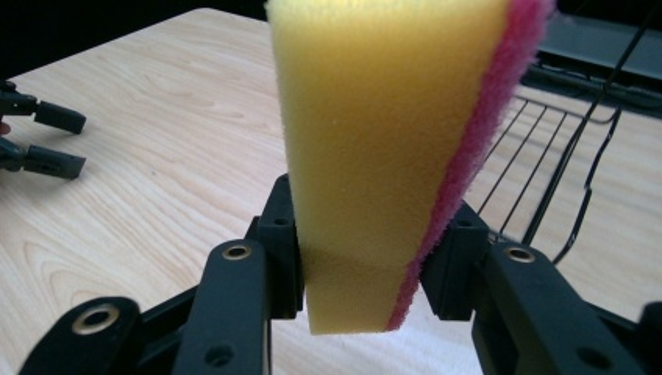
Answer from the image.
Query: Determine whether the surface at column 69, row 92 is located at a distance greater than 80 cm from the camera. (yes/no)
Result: No
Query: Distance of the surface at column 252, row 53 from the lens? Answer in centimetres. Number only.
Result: 50.4
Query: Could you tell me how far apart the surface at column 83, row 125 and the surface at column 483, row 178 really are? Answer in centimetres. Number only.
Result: 42.0
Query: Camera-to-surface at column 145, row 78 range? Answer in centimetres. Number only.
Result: 45.9
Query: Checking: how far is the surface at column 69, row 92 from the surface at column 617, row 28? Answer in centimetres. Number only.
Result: 170.7
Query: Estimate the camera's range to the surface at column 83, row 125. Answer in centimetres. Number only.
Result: 37.1
